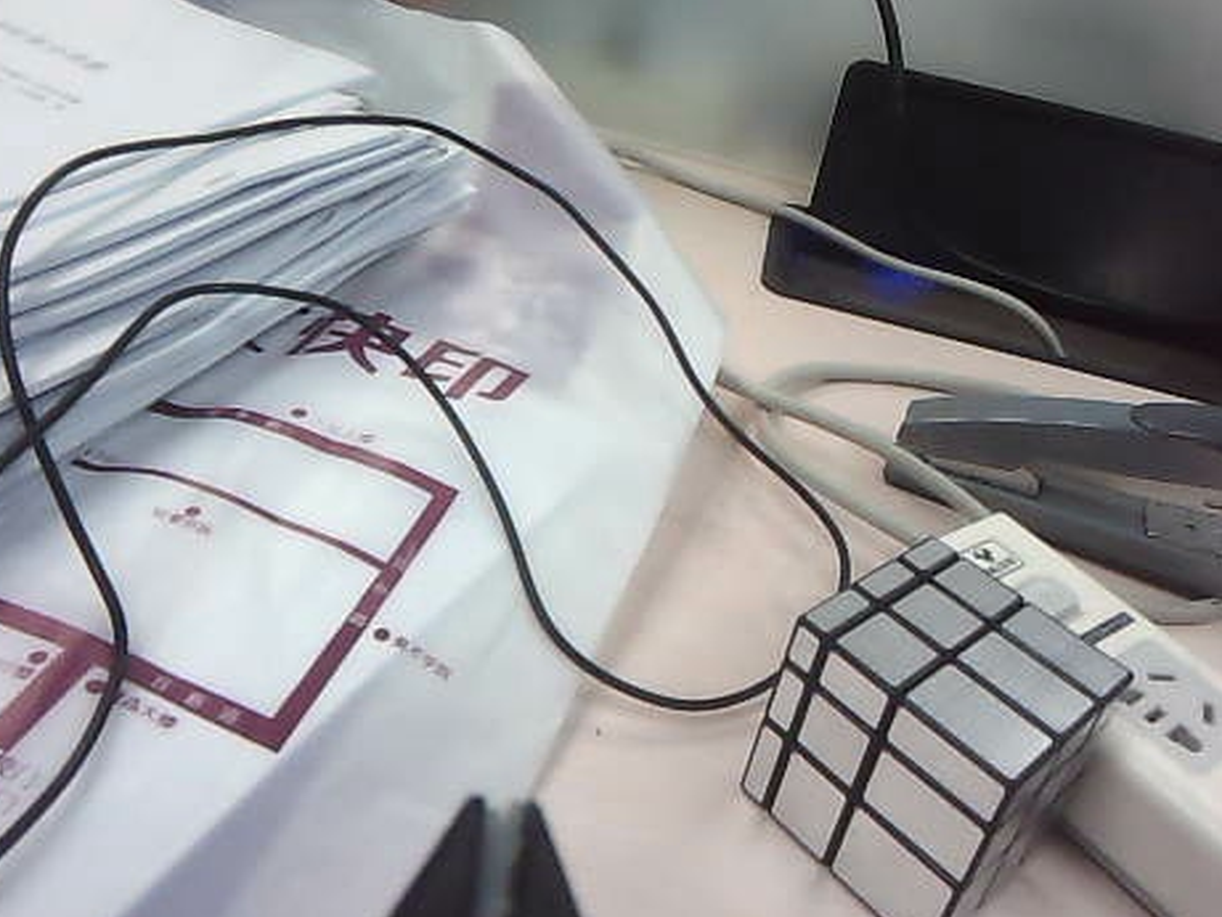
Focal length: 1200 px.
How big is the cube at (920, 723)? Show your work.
Real span ≈ 7.8 cm
Endpoints: (824, 865), (1010, 591)
Span in pixels = √((1010 - 824)² + (865 - 591)²) = 331 px
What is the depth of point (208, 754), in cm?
25.0
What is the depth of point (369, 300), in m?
0.407
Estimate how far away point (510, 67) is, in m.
0.492
